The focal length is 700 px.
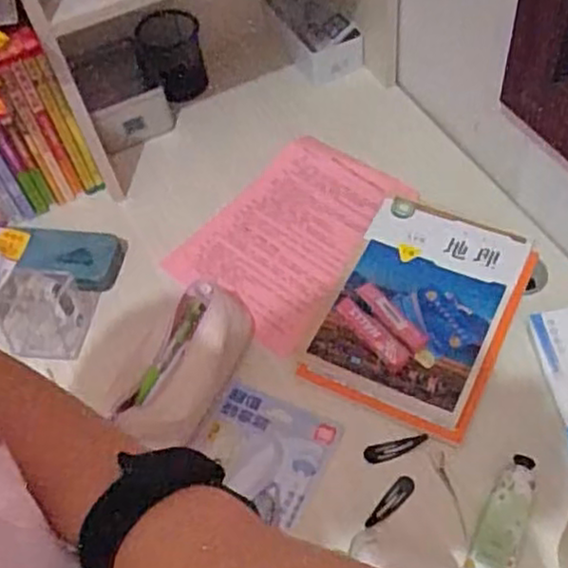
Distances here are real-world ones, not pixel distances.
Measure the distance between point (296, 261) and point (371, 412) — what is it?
0.713 ft

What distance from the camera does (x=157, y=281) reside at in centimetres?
85.3

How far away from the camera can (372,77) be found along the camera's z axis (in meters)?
1.083

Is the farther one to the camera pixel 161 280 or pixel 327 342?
pixel 161 280

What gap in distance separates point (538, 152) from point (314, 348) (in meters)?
0.344

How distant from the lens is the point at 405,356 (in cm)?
74.0

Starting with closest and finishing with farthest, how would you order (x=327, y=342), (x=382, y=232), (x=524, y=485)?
(x=524, y=485), (x=327, y=342), (x=382, y=232)

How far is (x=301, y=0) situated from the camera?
1.013m

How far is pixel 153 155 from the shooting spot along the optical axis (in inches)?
39.93

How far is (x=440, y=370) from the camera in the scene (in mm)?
730

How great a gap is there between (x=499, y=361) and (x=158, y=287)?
40.0 centimetres

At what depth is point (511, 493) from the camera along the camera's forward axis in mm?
645

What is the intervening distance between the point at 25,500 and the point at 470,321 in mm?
566

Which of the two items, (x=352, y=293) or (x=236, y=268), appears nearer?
(x=352, y=293)

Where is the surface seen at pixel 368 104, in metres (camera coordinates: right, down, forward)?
(0.129, -0.276, 1.071)

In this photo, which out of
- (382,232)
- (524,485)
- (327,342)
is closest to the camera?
(524,485)

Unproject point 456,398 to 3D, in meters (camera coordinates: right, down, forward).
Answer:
(0.176, 0.117, 0.709)

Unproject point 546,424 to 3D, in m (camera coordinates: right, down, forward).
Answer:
(0.259, 0.138, 0.681)

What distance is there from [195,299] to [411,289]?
0.242 metres

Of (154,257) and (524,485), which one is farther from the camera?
(154,257)

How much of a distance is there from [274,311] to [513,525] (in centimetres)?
33.9

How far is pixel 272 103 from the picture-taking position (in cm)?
108.2

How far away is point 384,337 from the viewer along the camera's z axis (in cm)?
74.9
